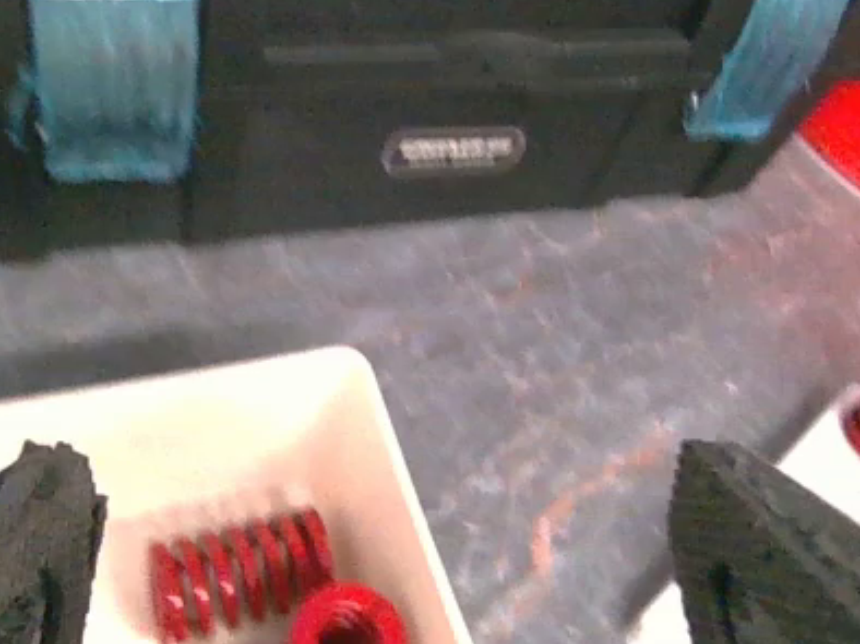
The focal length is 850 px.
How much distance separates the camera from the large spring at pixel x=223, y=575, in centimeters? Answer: 24.0 cm.
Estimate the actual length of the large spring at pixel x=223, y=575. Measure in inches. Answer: 2.0 in.
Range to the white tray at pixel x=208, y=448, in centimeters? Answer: 25.6 cm.
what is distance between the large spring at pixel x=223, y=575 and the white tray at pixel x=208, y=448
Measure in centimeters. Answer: 3.6 cm.
